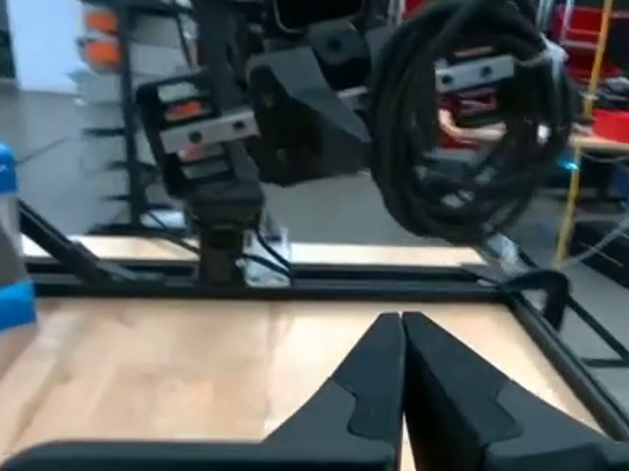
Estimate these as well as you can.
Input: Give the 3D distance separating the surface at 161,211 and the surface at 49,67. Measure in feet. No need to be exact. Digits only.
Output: 11
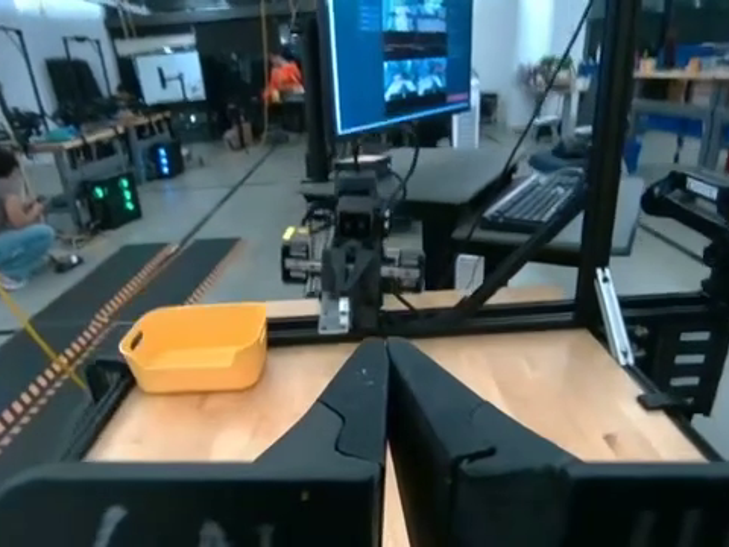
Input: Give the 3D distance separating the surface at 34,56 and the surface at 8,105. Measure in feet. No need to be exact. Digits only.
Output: 2
